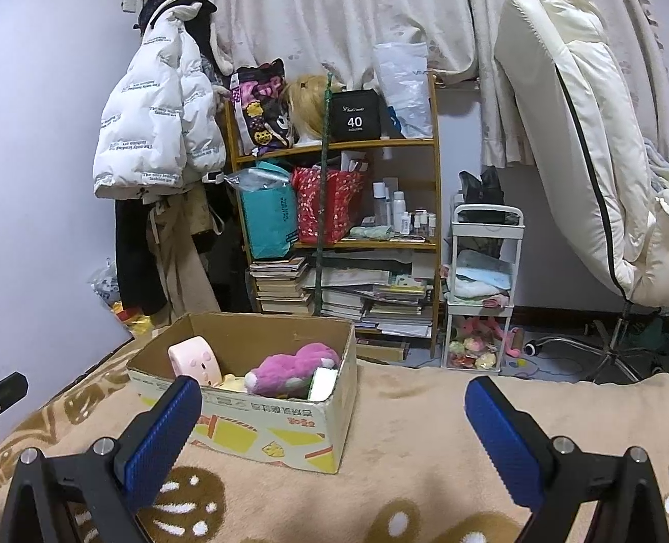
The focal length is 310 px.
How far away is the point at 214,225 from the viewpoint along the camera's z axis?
1.166 meters

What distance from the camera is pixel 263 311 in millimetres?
1203

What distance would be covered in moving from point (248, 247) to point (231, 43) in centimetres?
89.0

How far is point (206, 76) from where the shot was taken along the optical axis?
881 mm

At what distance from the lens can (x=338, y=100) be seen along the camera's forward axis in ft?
2.882

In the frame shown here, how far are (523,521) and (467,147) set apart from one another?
45.47 inches

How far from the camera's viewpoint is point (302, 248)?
1079mm

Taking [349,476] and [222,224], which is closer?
[349,476]

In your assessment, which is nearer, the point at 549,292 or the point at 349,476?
the point at 349,476

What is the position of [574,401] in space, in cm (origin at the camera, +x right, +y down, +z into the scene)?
(33.2, 17.3, 31.0)

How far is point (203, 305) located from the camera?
115.3 cm

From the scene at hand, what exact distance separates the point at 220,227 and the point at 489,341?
110.2 cm

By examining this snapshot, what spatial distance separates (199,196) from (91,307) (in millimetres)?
664

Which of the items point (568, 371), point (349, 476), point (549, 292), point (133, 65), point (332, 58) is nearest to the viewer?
point (349, 476)

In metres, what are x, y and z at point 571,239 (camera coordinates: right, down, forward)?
(0.610, -0.092, 0.640)

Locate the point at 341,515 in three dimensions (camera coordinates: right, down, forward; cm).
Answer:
(0.7, 23.1, 23.3)

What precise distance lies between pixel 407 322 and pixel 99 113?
5.115 feet

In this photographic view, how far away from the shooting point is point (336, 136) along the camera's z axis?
921 millimetres

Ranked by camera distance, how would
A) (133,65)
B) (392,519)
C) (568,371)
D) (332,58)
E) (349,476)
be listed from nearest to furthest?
(392,519) → (349,476) → (133,65) → (568,371) → (332,58)

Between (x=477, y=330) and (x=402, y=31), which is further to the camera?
(x=477, y=330)

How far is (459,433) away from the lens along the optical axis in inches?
12.19

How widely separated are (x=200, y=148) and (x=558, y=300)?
150.5cm

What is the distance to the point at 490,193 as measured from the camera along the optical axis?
2.322 feet
